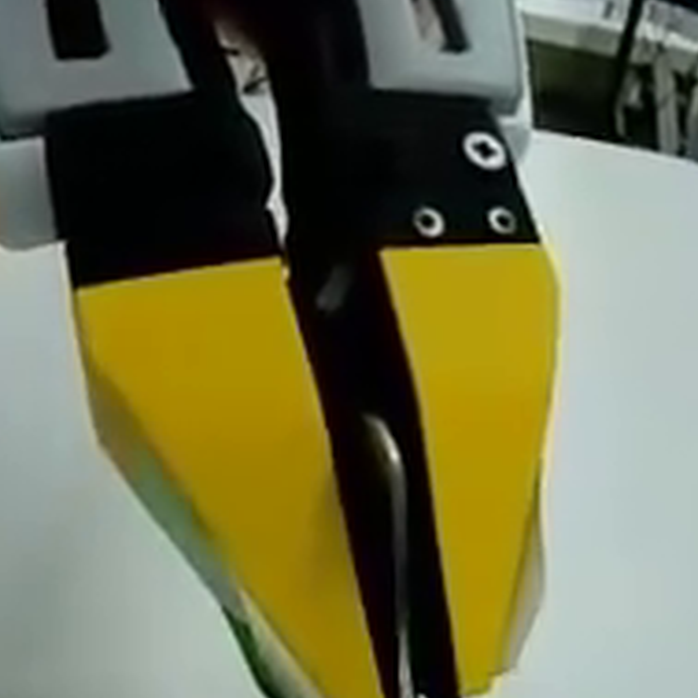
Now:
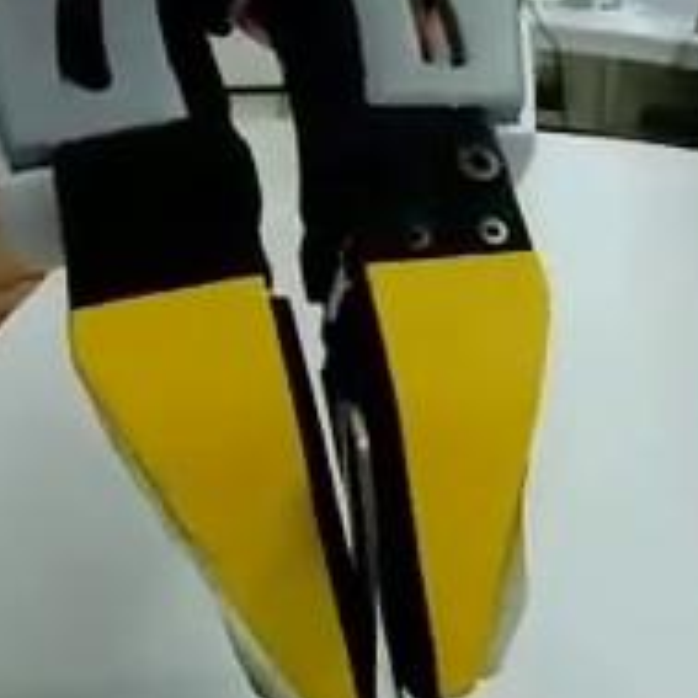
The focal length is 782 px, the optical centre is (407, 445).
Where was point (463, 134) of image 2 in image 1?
moved
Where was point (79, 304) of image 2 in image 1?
moved
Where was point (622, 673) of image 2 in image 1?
[549, 630]
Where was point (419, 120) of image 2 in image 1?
moved
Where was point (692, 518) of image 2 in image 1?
[603, 496]
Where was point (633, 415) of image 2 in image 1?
hidden
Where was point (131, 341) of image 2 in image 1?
moved
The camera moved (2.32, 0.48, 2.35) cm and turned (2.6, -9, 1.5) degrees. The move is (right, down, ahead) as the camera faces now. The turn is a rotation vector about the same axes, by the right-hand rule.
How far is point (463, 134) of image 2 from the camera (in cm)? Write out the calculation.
In image 1: it moved, so can't triangulate
Depth by eye ≈ 9.0 cm
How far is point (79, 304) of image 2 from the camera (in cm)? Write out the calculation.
In image 1: it moved, so can't triangulate
Depth by eye ≈ 7.3 cm
